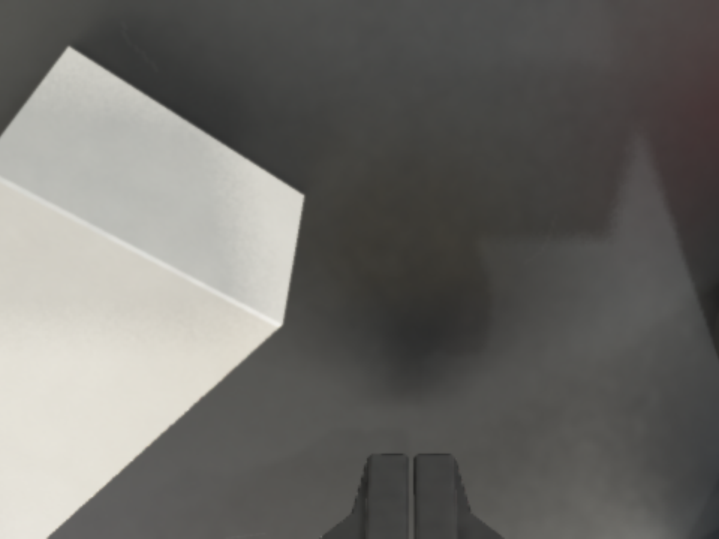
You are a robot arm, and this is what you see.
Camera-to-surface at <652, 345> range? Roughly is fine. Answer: 11 centimetres
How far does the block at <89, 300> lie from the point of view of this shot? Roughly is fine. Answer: 7 centimetres
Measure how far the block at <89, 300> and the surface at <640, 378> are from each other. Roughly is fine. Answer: 9 centimetres
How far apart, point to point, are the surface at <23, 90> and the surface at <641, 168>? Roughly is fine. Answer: 8 centimetres
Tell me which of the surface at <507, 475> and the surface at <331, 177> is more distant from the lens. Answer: the surface at <507, 475>
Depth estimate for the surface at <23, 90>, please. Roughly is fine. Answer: 8 centimetres
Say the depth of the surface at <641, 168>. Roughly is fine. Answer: 9 centimetres
